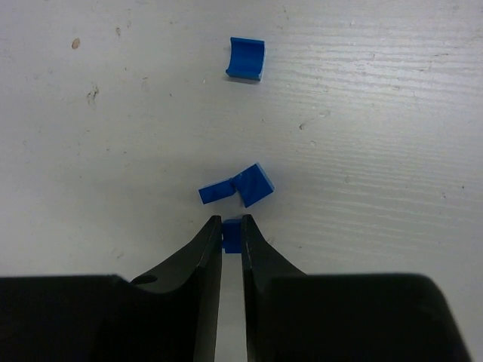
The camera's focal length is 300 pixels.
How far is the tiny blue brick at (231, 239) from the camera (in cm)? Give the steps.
Real size ≈ 1.8 cm
Edges: (231, 219), (231, 253)
Size in pixels = 253 - 219 = 34 px
Distance from the camera = focal length · real size / size in pixels = 300 · 1.8 / 34 = 15.9 cm
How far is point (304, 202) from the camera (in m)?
0.149
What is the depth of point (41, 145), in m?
0.165
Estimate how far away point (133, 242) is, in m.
0.165
